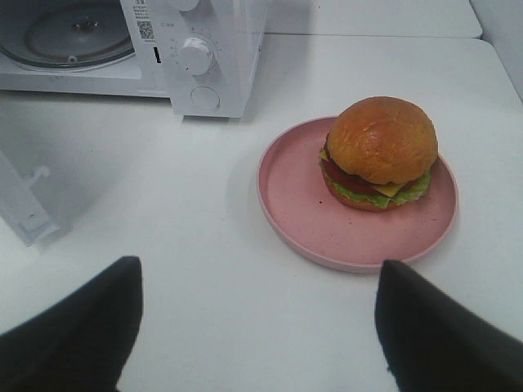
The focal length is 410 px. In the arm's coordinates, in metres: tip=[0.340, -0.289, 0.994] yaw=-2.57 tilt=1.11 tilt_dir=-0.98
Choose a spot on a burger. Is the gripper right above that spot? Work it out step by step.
Burger: pixel (380, 152)
Spot straight below the gripper: below the picture
Gap right in the picture: about 0.109 m
Gap up in the picture: about 0.217 m
Picture right, in the arm's axes = (cos(yaw), sin(yaw)) = (cos(-2.57), sin(-2.57)) = (-0.841, -0.541)
Picture up, in the arm's axes = (-sin(yaw), cos(yaw)) = (0.541, -0.841)
Move = gap right * picture right + gap up * picture up = 0.109 * (-0.841, -0.541) + 0.217 * (0.541, -0.841) = (0.026, -0.241) m
Goal = tip + move = (0.340, -0.289) + (0.026, -0.241) = (0.366, -0.530) m
Length of the move = sqrt(0.026^2 + (-0.241)^2) = 0.242 m
Lined up (within 0.02 m)? 0.242 >= 0.02, so no
